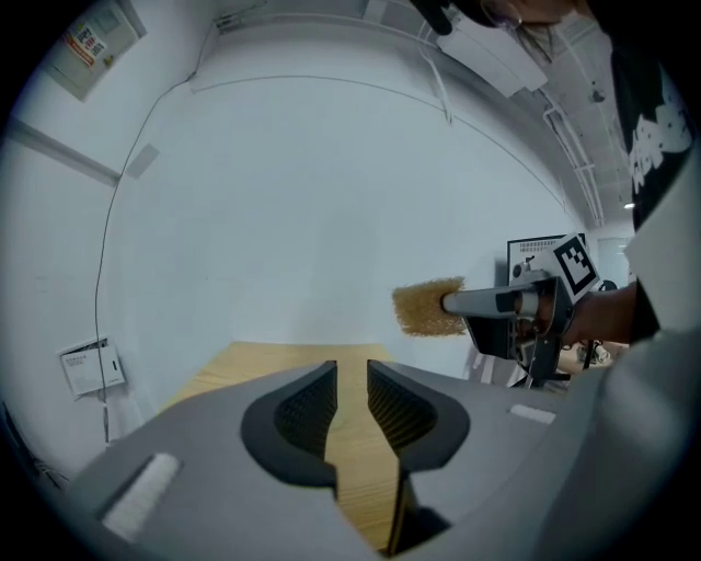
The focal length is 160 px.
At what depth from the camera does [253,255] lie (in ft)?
1.874

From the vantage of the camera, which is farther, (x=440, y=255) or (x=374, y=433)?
(x=440, y=255)

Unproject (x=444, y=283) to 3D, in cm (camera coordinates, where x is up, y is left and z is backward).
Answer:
(-0.4, -11.0, -17.5)

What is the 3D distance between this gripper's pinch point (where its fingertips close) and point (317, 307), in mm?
537

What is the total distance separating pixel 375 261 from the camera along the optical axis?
2.177 ft

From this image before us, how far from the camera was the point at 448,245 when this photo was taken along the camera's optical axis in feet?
2.391

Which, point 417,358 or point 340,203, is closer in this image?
point 340,203

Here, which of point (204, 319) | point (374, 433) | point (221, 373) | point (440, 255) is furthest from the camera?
point (440, 255)

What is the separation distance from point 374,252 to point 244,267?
509mm

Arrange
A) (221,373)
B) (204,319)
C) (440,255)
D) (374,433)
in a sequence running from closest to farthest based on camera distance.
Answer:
(374,433), (221,373), (204,319), (440,255)

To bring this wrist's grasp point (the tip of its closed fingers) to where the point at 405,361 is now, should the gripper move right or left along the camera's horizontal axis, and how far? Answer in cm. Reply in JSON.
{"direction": "right", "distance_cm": 26.0}

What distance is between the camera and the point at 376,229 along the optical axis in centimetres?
65.9

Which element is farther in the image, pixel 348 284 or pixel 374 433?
pixel 348 284

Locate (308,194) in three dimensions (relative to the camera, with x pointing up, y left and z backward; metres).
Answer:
(0.337, 0.160, -0.602)

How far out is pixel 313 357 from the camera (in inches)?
20.89

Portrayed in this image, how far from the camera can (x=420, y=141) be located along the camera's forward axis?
0.689m

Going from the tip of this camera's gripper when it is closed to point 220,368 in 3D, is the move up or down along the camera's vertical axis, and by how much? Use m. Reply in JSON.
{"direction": "down", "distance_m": 0.202}

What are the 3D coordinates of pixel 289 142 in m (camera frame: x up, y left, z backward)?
(0.594, 0.256, -0.574)

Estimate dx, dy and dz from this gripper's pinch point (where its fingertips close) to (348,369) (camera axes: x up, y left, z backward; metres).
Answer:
(-0.222, 0.008, -0.357)

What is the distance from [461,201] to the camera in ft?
2.439

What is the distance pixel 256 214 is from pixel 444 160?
0.978 meters

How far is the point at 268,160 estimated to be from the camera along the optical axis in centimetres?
56.2

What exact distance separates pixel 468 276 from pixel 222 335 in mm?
1174

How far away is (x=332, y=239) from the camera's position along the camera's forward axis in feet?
2.062

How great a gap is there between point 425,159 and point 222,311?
116.6 cm

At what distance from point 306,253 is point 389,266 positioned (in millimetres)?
340

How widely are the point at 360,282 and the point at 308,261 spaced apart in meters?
0.221
